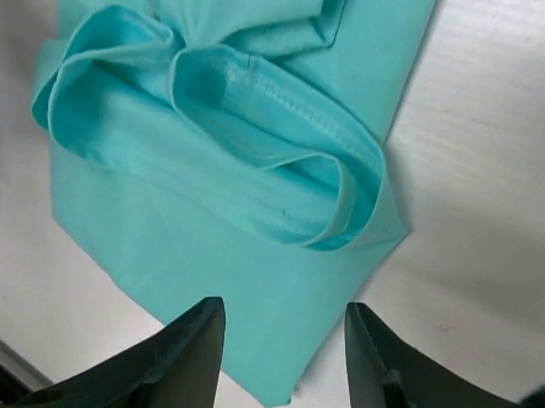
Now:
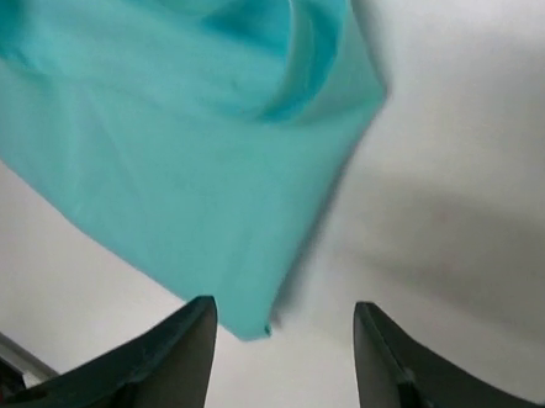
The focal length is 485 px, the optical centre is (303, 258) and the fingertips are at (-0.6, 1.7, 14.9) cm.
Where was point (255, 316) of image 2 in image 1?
[280, 390]
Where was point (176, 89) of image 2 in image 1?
[232, 205]
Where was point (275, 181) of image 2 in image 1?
[310, 287]
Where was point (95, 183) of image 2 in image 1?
[147, 260]
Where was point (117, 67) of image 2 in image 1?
[182, 178]
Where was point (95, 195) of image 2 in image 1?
[146, 270]
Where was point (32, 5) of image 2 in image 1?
[113, 119]
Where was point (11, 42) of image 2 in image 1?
[90, 145]
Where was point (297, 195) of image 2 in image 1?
[327, 299]
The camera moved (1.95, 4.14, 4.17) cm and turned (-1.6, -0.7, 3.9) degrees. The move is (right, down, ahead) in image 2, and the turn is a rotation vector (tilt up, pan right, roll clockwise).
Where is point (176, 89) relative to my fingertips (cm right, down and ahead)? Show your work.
In image 1: (232, 205)
Lens distortion: small
With the camera's turn undone = (232, 205) rotated by (1.6, 0.7, -3.9) degrees = (234, 196)
Shift in y = 196 - 89 = 107 px
Pixels from centre = 196 - 258 = -62 px
Depth = (focal length * move down - pixels from centre * move ahead) / shift = (485 * 4.14 - (-62) * 4.17) / 107 = (2007.9 - (-258.54)) / 107 = 2266.44 / 107 = 21.2 cm
Right of the camera = (x - centre x) * depth / focal length = (176 - 303) * 21.2 / 485 = -5.6 cm
Down from the camera = (y - centre y) * depth / focal length = (89 - 258) * 21.2 / 485 = -7.4 cm
Offset = (right, down, depth) - fingertips = (-5.6, -7.4, 21.2) - (-0.6, 1.7, 14.9) = (-5.0, -9.1, 6.3) cm
Between the fingers? no
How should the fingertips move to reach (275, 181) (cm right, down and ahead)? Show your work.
In image 1: (310, 287)
Lens distortion: small
With the camera's turn undone = (310, 287) rotated by (1.6, 0.7, -3.9) degrees = (317, 273)
Shift in y = 273 - 181 = 92 px
Pixels from centre = 273 - 258 = 15 px
Depth = (focal length * move down - pixels from centre * move ahead) / shift = (485 * 4.14 - 15 * 4.17) / 92 = (2007.9 - 62.55) / 92 = 1945.35 / 92 = 21.1 cm
Right of the camera = (x - centre x) * depth / focal length = (275 - 303) * 21.1 / 485 = -1.2 cm
Down from the camera = (y - centre y) * depth / focal length = (181 - 258) * 21.1 / 485 = -3.3 cm
Offset = (right, down, depth) - fingertips = (-1.2, -3.3, 21.1) - (-0.6, 1.7, 14.9) = (-0.6, -5.0, 6.2) cm
Between the fingers? no
